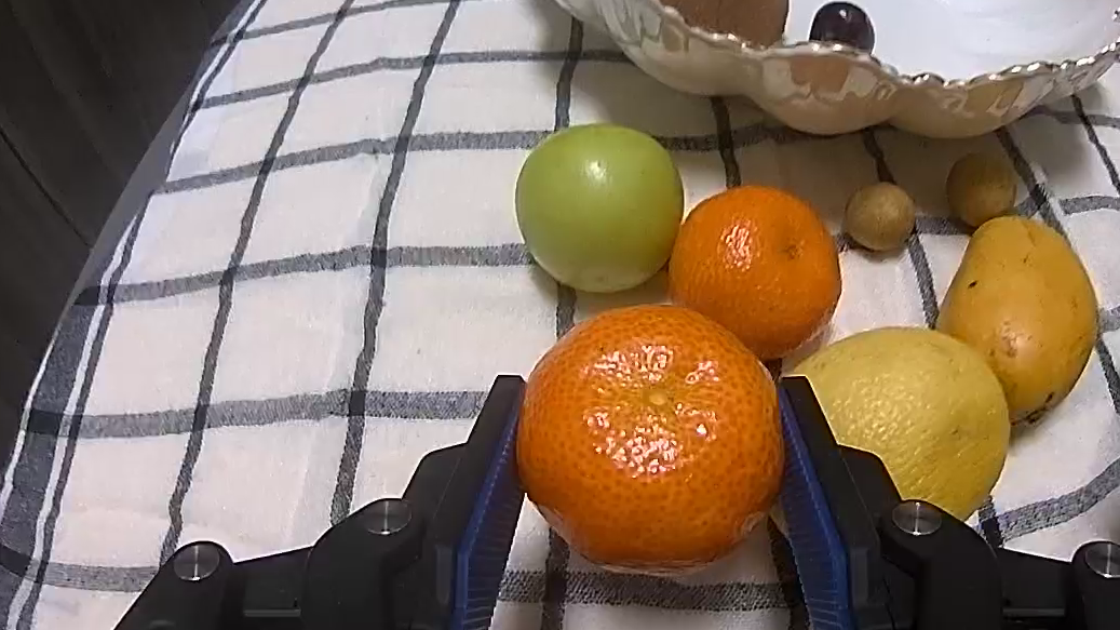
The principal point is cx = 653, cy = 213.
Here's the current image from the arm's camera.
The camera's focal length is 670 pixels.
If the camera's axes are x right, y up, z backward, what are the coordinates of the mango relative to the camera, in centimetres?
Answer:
(10.0, -2.5, -15.6)
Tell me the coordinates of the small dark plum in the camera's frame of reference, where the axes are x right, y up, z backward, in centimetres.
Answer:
(7.6, 7.7, -24.4)
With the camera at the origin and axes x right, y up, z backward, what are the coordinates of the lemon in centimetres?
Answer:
(5.2, -3.9, -12.0)
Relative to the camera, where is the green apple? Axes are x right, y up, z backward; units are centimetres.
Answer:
(-1.3, 0.4, -17.3)
